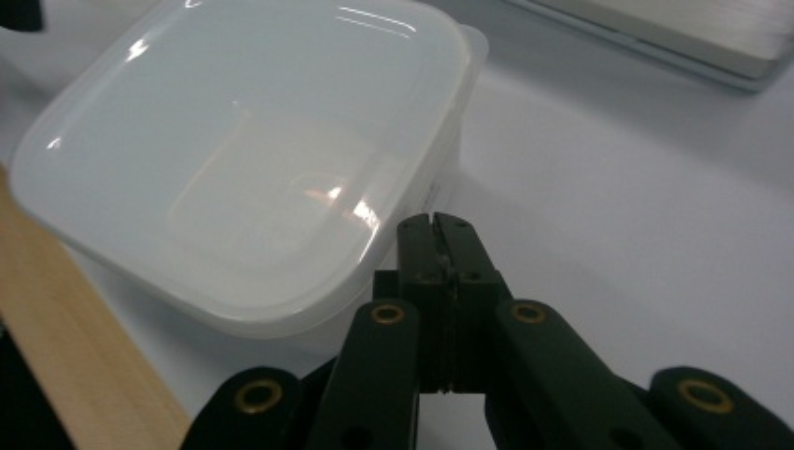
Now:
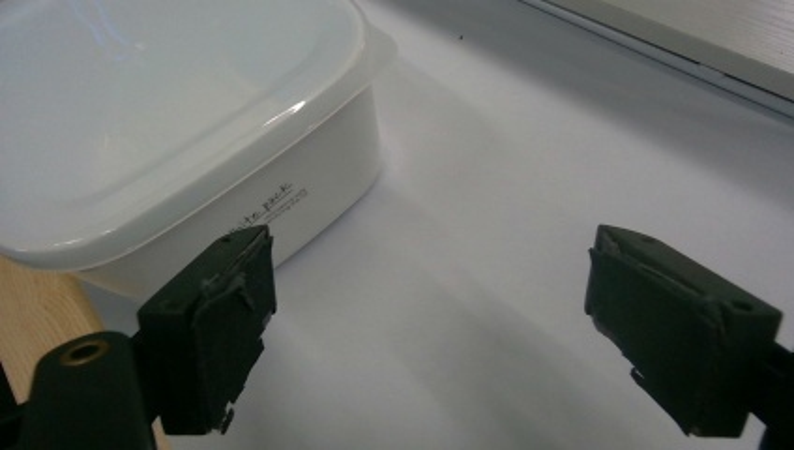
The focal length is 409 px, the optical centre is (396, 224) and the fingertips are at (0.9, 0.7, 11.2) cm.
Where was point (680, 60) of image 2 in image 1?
[603, 30]
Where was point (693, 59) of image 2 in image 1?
[615, 28]
